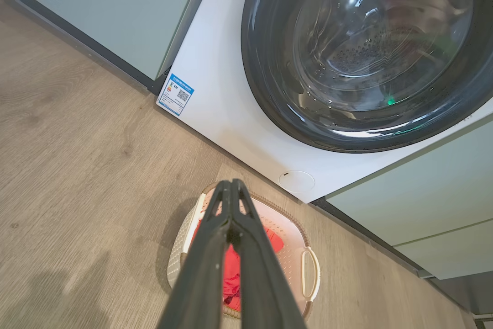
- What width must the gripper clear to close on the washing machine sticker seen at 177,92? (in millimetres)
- 67 mm
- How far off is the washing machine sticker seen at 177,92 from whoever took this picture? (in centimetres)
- 59.8 cm
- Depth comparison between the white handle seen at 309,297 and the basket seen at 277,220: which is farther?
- the basket
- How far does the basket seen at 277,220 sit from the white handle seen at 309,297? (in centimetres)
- 17.2 cm
